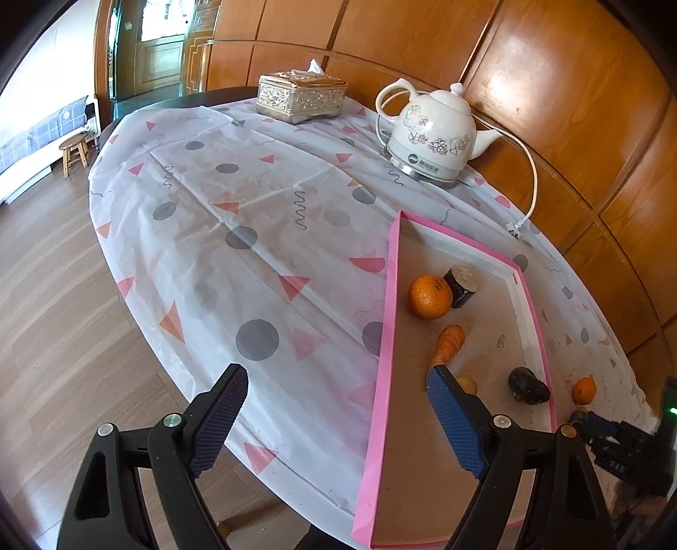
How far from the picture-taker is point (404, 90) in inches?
16.98

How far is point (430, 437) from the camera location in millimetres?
164

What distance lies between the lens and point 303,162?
1.104 ft

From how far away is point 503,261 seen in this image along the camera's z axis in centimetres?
28.9

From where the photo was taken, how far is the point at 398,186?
0.351 meters

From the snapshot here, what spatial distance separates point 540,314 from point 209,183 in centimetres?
49.0

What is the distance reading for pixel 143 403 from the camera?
0.521 meters

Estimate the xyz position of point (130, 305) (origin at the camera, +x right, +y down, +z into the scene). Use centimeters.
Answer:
(-19.1, 1.0, 18.5)

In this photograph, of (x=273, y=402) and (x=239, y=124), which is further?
(x=239, y=124)

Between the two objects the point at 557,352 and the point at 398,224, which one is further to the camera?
the point at 557,352

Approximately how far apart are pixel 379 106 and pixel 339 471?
535 mm

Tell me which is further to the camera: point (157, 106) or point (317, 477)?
point (157, 106)

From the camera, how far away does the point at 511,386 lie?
193 mm

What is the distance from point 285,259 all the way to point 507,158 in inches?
20.08

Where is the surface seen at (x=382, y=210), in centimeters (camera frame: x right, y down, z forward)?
(5.8, -10.7, 31.5)

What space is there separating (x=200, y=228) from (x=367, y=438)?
231 mm

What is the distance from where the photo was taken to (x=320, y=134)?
16.45 inches
